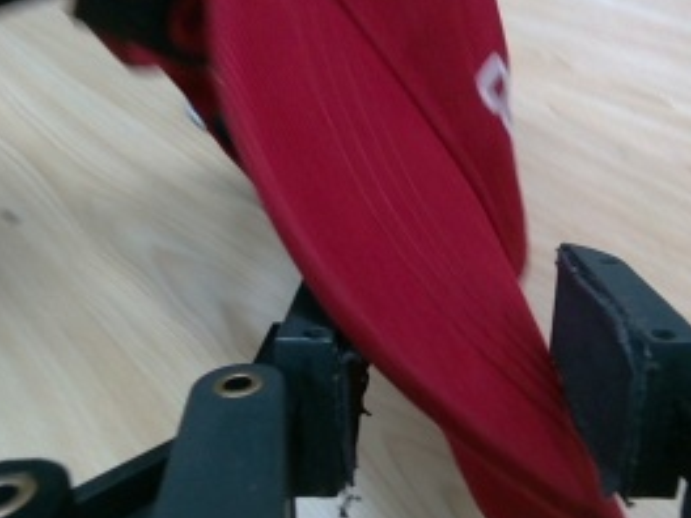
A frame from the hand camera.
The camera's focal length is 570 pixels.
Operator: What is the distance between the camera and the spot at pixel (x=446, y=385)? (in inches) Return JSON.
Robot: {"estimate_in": 3.2}
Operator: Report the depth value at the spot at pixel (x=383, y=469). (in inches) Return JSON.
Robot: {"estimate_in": 8.0}
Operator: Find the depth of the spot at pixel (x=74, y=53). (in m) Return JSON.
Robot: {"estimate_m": 0.451}
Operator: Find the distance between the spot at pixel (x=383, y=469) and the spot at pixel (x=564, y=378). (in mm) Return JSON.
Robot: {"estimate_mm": 125}
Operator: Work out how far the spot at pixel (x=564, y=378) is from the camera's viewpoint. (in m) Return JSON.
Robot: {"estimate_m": 0.092}
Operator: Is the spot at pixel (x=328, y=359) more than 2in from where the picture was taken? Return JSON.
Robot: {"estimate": true}
